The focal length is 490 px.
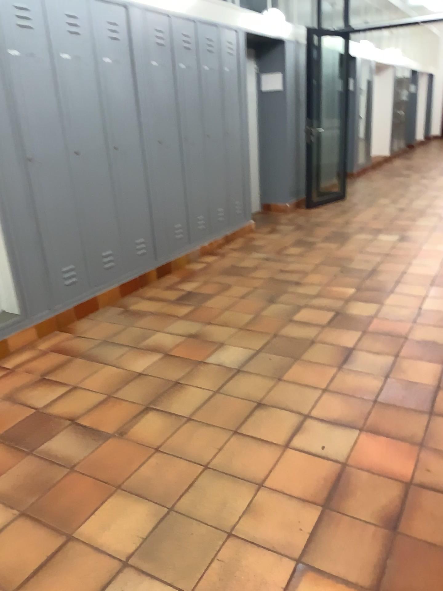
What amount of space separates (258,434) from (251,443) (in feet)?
0.25

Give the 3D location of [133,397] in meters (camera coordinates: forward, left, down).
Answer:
(2.54, 0.45, 0.56)

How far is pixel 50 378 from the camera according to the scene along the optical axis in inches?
109

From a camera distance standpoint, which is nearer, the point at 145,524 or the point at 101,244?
the point at 145,524

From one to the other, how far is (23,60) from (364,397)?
9.14 ft

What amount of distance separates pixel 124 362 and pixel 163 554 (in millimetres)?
1437

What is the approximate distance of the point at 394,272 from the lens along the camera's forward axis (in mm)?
4238

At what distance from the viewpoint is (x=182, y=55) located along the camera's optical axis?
4.36 metres

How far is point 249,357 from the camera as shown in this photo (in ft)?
9.47

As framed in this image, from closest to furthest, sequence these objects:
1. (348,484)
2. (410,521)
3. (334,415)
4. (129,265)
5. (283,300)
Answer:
1. (410,521)
2. (348,484)
3. (334,415)
4. (283,300)
5. (129,265)

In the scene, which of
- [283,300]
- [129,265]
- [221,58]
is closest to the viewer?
[283,300]

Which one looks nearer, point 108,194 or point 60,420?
point 60,420

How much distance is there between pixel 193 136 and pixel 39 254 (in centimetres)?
205

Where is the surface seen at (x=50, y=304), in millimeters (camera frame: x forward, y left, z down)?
(3473, 1205, 112)

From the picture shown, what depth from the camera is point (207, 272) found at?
450cm

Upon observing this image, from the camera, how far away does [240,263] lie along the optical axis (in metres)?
4.75

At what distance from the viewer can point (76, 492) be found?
190 cm

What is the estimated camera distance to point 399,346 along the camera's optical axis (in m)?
2.94

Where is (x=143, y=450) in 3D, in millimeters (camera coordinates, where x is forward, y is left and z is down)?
(2115, 335, 697)

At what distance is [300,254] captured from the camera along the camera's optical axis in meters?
4.93

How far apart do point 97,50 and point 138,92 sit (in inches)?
20.9

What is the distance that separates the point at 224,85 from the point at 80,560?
4.49 meters

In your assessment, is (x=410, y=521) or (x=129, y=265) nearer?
(x=410, y=521)
